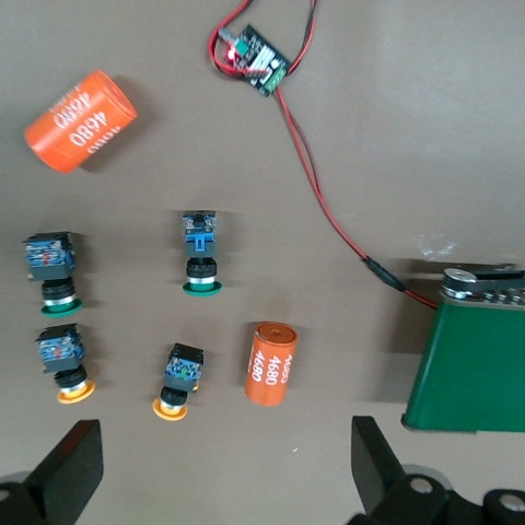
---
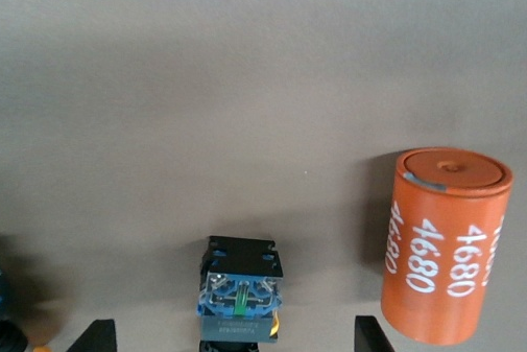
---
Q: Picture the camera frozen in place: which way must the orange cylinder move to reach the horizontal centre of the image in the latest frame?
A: Left
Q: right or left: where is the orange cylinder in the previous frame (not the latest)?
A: Left
